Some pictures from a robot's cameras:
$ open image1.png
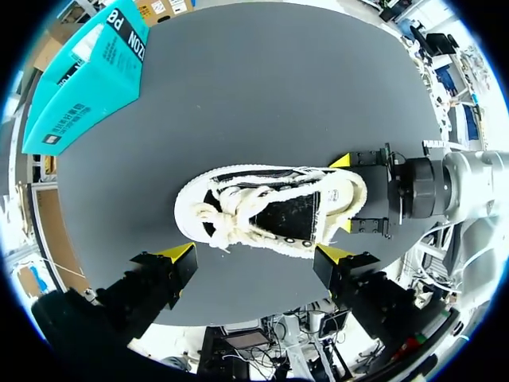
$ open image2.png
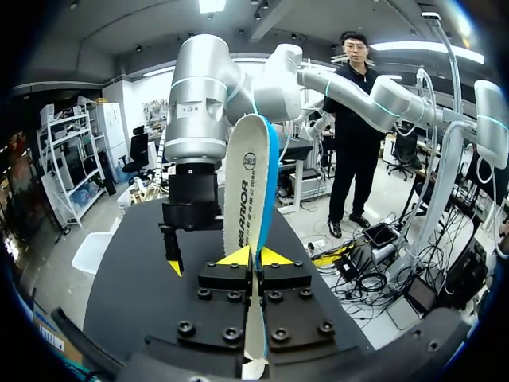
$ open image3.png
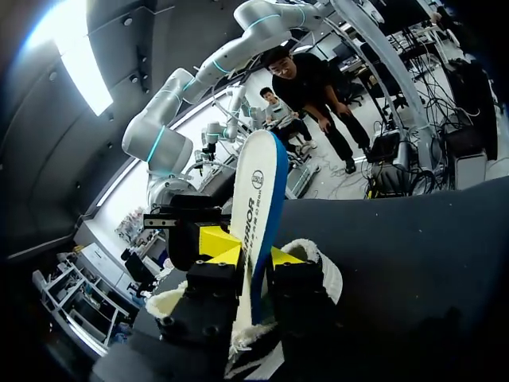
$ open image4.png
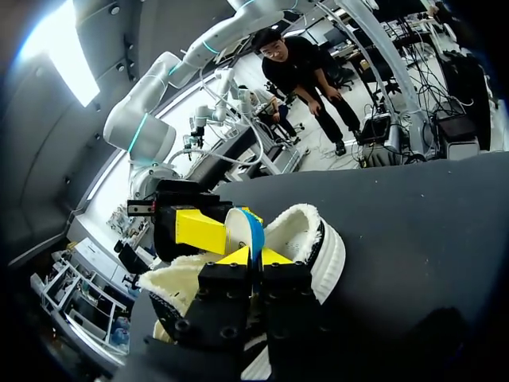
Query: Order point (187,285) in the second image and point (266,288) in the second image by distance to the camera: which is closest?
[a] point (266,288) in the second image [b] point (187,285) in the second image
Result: a
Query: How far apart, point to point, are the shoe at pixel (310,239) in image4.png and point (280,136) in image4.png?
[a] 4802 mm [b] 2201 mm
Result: b
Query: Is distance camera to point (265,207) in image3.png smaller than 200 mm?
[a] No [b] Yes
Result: b
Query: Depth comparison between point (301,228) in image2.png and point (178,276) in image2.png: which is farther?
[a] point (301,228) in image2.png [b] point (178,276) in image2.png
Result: a
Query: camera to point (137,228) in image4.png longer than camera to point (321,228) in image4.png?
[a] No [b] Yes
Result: b
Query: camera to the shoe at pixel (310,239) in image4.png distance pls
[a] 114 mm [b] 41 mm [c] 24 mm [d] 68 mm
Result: a
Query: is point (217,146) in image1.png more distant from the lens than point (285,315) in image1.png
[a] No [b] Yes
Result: a
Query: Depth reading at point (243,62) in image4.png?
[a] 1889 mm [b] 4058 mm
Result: b
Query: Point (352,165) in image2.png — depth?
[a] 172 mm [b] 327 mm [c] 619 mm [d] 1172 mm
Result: d
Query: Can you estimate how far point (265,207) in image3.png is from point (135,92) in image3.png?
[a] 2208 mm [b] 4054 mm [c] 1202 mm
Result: b
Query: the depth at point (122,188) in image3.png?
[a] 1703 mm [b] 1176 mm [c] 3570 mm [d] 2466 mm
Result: c
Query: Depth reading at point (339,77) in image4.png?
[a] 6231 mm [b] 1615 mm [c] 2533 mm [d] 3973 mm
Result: c
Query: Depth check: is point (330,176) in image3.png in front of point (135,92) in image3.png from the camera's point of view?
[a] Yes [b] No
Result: a
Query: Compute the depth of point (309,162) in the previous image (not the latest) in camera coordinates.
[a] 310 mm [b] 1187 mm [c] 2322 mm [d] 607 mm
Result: c
